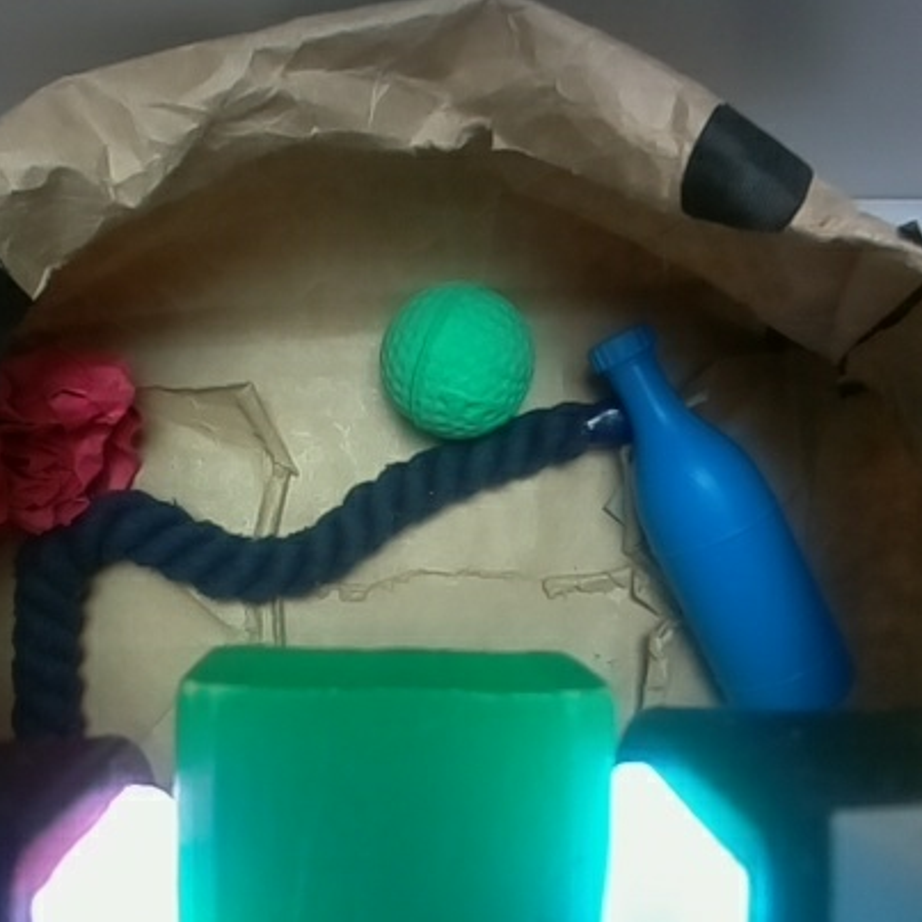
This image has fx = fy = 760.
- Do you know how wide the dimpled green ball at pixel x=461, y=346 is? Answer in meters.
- 0.038 m.
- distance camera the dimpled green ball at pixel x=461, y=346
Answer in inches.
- 7.4 in.
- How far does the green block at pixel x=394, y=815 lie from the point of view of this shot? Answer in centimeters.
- 6.8 cm.
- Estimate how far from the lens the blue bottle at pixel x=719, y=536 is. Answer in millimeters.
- 188 mm.
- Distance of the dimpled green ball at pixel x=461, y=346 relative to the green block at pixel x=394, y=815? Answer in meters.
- 0.140 m.
